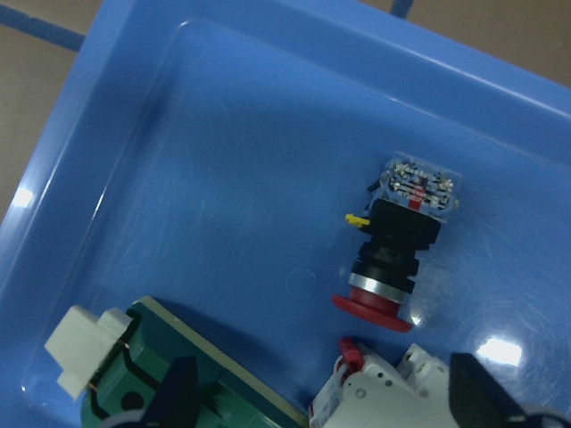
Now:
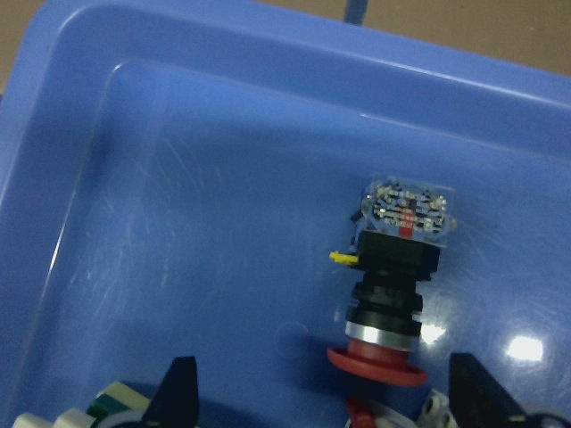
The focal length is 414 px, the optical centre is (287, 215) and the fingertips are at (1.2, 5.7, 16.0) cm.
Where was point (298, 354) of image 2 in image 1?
[304, 296]
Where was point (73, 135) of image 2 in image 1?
[136, 85]
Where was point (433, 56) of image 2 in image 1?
[461, 55]
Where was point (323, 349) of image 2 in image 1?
[327, 294]
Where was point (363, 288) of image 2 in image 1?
[370, 247]
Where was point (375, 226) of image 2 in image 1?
[388, 196]
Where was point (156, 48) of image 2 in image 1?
[219, 11]
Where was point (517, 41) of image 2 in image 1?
[541, 53]
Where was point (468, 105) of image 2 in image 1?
[487, 104]
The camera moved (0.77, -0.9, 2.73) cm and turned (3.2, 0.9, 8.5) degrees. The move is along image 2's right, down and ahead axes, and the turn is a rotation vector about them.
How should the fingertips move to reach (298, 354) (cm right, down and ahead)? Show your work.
In image 1: (304, 296)
Lens distortion: small
Corrected for the turn = (304, 296) rotated by (-3.2, -0.9, -8.5) degrees = (311, 317)
Disparity in y = 317 - 354 = -37 px
Pixels from centre = 317 - 215 = 102 px
Depth = (focal length · move down - pixels from centre · move ahead) / disparity = (414 · (-0.9) - 102 · 2.73) / (-37) = (-372.6 - 278.46) / (-37) = -651.06 / (-37) = 17.6 cm
Right of the camera = (x - centre x) · depth / focal length = (298 - 287) · 17.6 / 414 = 0.5 cm
Down from the camera = (y - centre y) · depth / focal length = (354 - 215) · 17.6 / 414 = 5.9 cm
From the fingertips = (right, down, depth) - fingertips = (0.5, 5.9, 17.6) - (1.2, 5.7, 16.0) = (-0.7, 0.2, 1.6) cm
Is that point where the fingertips would close? no
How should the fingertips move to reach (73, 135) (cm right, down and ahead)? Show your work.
In image 1: (136, 85)
Lens distortion: small
Corrected for the turn = (136, 85) rotated by (-3.2, -0.9, -8.5) degrees = (115, 133)
Disparity in x = 115 - 73 = 42 px
Pixels from centre = 115 - 287 = -172 px
Depth = (focal length · move right - pixels from centre · move ahead) / disparity = (414 · 0.77 - (-172) · 2.73) / 42 = (318.78 - (-469.56)) / 42 = 788.34 / 42 = 18.8 cm
Right of the camera = (x - centre x) · depth / focal length = (73 - 287) · 18.8 / 414 = -9.7 cm
Down from the camera = (y - centre y) · depth / focal length = (135 - 215) · 18.8 / 414 = -3.6 cm
From the fingertips = (right, down, depth) - fingertips = (-9.7, -3.6, 18.8) - (1.2, 5.7, 16.0) = (-10.9, -9.3, 2.8) cm
Is that point where the fingertips would close? no
